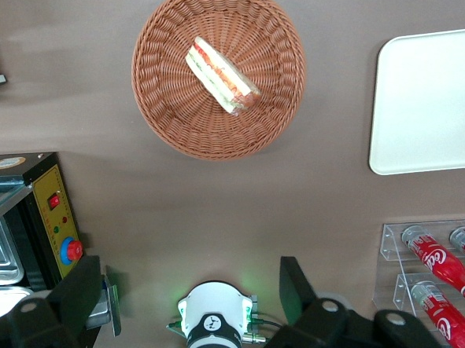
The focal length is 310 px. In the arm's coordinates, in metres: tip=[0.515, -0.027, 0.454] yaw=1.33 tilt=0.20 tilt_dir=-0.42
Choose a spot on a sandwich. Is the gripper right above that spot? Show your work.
Sandwich: pixel (221, 78)
Spot straight below the gripper: (216, 107)
Gap right in the picture ≈ 0.012 m
Gap up in the picture ≈ 0.062 m
Picture right, in the arm's axes = (cos(yaw), sin(yaw)) = (cos(1.33), sin(1.33)) = (0.238, 0.971)
Picture up, in the arm's axes = (-sin(yaw), cos(yaw)) = (-0.971, 0.238)
Move = gap right × picture right + gap up × picture up = 0.012 × (0.238, 0.971) + 0.062 × (-0.971, 0.238) = (-0.057, 0.026) m
Target = tip + move = (0.515, -0.027) + (-0.057, 0.026) = (0.458, -0.001) m
Length of the move = √((-0.057)² + 0.026²) = 0.063 m
Lined up (within 0.02 m)? 0.063 ≥ 0.02, so no
